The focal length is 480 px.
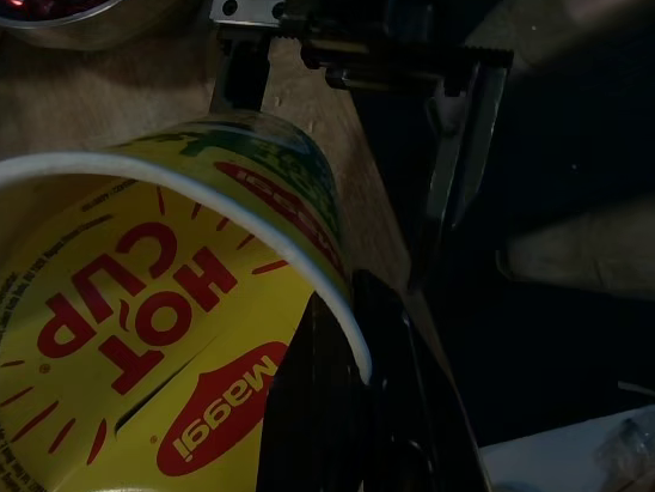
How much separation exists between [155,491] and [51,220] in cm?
6.1

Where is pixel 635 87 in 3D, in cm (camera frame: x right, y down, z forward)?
(54.0, -27.7, 84.0)

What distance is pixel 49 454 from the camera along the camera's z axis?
0.097m

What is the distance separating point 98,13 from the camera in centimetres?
22.3

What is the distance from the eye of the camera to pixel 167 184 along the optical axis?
6.0 centimetres

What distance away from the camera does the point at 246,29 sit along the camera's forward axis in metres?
0.162

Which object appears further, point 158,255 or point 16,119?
point 16,119

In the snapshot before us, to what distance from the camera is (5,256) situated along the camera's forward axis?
92mm

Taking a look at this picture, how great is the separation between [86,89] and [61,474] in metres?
0.272

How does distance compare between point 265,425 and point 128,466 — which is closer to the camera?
point 265,425

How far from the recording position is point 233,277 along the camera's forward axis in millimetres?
122

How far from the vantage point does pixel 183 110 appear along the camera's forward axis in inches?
11.49

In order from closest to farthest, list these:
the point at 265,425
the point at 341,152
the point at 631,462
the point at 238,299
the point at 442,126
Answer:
the point at 265,425 → the point at 238,299 → the point at 442,126 → the point at 341,152 → the point at 631,462

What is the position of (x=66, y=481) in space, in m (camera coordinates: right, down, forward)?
(-0.054, 0.048, 0.097)

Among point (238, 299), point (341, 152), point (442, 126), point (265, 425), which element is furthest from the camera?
point (341, 152)

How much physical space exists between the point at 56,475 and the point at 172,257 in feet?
0.170

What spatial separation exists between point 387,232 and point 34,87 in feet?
0.825

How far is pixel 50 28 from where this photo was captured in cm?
22.6

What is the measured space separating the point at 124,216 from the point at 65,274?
0.018 m

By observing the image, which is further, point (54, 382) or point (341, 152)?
point (341, 152)

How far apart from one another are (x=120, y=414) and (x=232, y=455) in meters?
0.027

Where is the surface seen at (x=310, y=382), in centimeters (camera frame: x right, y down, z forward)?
(-0.3, 1.9, 6.9)

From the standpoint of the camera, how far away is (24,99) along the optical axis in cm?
30.7
